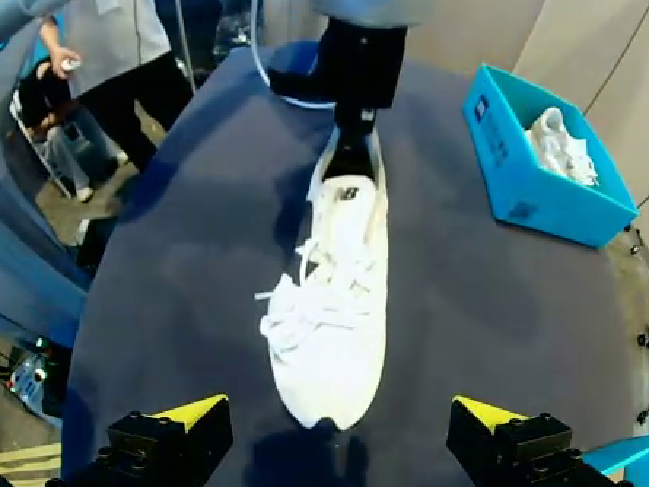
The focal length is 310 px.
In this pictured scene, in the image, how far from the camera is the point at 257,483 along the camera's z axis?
0.264 m

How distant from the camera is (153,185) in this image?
0.485 meters

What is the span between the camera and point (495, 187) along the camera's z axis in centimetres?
48.8

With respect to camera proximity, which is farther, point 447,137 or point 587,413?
point 447,137

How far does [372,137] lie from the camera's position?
0.277m

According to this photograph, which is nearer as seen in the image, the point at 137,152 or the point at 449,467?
the point at 449,467

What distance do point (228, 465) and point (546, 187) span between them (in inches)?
23.10

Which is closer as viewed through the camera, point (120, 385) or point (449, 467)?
point (449, 467)

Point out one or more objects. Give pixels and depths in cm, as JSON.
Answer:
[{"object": "shoe", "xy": [328, 311], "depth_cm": 22.1}]

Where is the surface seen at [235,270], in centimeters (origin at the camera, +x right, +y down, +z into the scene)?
(-12.1, 3.4, 40.5)

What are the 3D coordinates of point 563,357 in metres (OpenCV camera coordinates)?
(0.377, 0.165, 0.350)

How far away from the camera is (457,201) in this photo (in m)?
0.492

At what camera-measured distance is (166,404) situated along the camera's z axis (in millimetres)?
304

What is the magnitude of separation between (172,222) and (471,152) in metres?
0.578

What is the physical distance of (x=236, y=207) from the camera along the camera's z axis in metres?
0.461

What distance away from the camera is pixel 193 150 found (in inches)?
20.96

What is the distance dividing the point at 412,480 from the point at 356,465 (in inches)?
2.83

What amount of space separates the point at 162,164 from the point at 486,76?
2.220 ft
